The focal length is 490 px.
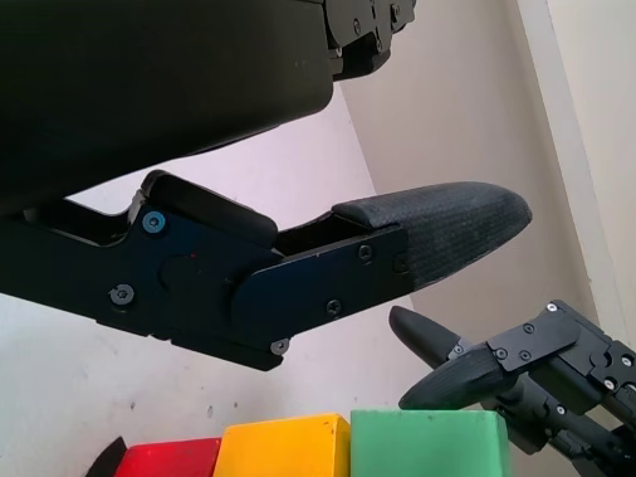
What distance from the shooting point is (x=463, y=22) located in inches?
24.69

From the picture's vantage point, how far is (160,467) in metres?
0.198

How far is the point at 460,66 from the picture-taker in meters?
0.645

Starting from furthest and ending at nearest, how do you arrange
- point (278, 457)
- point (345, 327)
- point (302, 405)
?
point (345, 327) → point (302, 405) → point (278, 457)

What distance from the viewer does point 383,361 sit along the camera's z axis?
561 mm

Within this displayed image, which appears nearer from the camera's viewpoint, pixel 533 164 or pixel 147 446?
pixel 147 446

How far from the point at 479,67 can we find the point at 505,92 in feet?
0.155

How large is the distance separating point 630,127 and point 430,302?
353mm

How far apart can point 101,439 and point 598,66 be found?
0.684 metres

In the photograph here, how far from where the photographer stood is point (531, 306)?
73.0 cm

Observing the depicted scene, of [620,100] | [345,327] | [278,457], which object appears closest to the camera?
[278,457]

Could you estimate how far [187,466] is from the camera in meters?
0.193

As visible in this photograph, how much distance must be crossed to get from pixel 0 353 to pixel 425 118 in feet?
1.978

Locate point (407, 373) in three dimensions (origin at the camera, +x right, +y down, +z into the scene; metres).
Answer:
(0.111, 0.167, 0.628)

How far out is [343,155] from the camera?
2.073 feet

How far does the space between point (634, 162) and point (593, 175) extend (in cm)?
4.8

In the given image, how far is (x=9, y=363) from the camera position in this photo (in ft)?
0.582

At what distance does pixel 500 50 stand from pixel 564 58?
0.082 meters

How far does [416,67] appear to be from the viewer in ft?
2.155

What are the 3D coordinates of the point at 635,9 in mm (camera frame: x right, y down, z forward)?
(382, -276, 598)

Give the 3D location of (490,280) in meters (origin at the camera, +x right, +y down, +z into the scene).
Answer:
(0.249, 0.059, 0.731)

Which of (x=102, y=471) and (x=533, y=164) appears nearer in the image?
(x=102, y=471)

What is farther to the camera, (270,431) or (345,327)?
(345,327)
